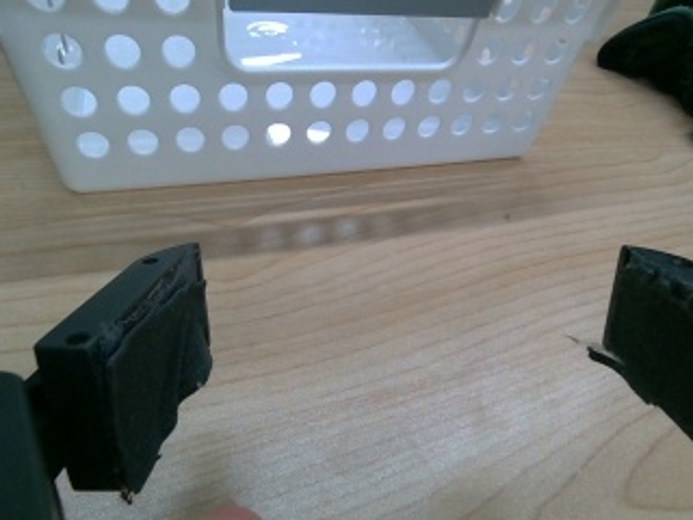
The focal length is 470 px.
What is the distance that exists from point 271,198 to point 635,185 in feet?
0.56

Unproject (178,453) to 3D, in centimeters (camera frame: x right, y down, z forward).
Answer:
(-4.0, 4.6, 11.3)

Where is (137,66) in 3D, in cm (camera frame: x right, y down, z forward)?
(-6.1, -5.7, 13.8)

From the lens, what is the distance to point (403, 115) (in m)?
0.18

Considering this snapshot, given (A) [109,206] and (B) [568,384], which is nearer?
(B) [568,384]

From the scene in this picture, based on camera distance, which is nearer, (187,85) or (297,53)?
(187,85)

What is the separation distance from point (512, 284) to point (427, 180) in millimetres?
60

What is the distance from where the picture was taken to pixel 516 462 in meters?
0.12

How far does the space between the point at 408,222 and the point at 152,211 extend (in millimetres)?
93

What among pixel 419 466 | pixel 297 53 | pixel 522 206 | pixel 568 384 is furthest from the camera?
pixel 297 53

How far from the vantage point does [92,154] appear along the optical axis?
0.512 ft

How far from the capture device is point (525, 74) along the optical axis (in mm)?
178

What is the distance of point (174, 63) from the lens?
0.14 metres

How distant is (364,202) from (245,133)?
5.1cm

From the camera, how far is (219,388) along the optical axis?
0.13 metres

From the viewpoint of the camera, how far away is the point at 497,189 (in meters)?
0.20

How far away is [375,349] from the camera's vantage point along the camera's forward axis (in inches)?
5.49

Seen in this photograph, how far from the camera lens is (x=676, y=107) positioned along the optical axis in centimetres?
28.4

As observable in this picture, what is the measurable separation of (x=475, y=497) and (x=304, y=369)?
0.179 feet

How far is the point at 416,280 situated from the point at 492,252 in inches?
1.38

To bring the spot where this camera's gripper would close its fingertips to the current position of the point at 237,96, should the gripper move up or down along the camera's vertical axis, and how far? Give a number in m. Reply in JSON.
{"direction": "up", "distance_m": 0.061}

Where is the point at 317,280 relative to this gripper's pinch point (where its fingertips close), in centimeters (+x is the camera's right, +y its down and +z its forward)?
(-2.2, -0.1, 4.1)

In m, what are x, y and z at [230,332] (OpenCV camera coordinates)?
(-0.034, 0.021, 0.138)

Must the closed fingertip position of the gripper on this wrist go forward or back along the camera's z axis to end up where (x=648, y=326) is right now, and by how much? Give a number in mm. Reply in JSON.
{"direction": "back", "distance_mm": 30}

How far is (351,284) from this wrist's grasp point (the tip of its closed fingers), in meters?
0.04

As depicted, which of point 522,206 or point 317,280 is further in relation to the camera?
point 522,206

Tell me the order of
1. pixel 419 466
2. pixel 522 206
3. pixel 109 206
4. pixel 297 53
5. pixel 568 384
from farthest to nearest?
pixel 297 53
pixel 522 206
pixel 109 206
pixel 568 384
pixel 419 466
